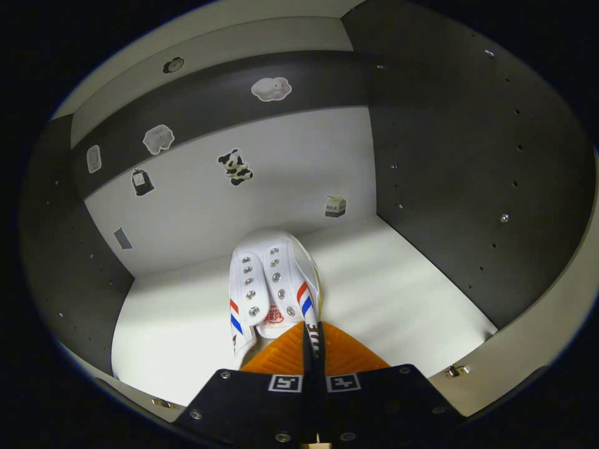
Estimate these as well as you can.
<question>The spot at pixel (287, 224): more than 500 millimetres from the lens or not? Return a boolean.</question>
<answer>false</answer>
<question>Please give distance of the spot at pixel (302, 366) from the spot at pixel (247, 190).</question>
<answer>256 millimetres</answer>
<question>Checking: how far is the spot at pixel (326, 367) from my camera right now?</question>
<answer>74 millimetres</answer>
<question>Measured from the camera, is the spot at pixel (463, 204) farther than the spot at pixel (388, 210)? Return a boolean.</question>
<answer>false</answer>
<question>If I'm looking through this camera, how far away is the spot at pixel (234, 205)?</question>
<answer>290 millimetres</answer>
